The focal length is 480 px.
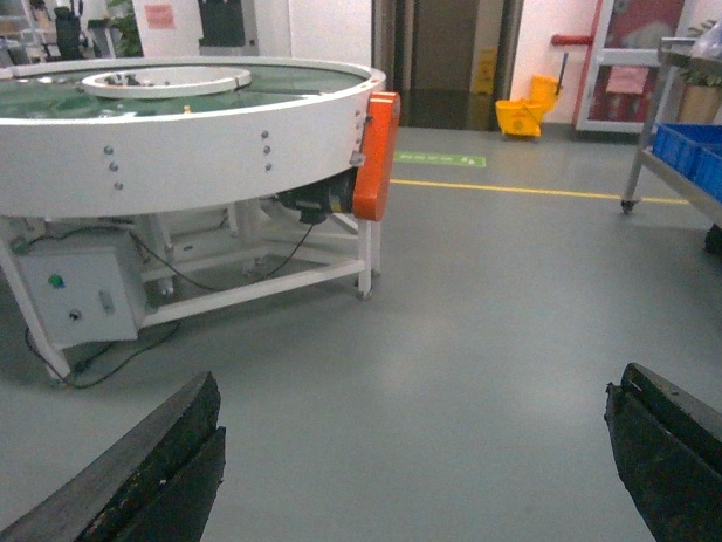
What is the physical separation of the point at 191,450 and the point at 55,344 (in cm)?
168.6

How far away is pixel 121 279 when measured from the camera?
1.407 meters

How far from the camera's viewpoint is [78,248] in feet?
4.463

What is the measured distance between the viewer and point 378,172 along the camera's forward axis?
1562 mm

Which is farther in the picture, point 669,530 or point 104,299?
point 104,299

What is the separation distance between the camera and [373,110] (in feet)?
5.104

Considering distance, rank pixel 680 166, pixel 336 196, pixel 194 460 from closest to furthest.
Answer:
pixel 194 460 < pixel 336 196 < pixel 680 166

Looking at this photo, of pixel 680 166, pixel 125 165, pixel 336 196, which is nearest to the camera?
pixel 125 165

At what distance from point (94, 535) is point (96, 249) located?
147.2 centimetres

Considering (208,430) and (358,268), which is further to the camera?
(358,268)

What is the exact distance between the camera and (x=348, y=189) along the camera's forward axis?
160.2cm

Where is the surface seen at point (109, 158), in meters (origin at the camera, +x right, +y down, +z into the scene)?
(-0.606, -0.271, 1.168)

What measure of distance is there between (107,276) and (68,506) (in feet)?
4.921

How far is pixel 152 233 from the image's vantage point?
191.7cm

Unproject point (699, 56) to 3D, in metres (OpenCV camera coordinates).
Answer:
(1.480, -0.940, 2.036)

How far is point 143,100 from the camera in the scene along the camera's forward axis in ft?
5.343

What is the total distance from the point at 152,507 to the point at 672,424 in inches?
3.53

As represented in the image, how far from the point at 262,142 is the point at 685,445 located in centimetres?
130.7

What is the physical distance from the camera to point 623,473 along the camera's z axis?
10.5 cm

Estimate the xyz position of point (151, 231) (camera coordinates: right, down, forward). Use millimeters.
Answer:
(-827, -157, 1910)

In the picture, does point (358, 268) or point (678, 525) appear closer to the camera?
point (678, 525)

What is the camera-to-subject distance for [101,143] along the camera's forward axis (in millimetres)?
1152

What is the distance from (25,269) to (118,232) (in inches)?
10.18
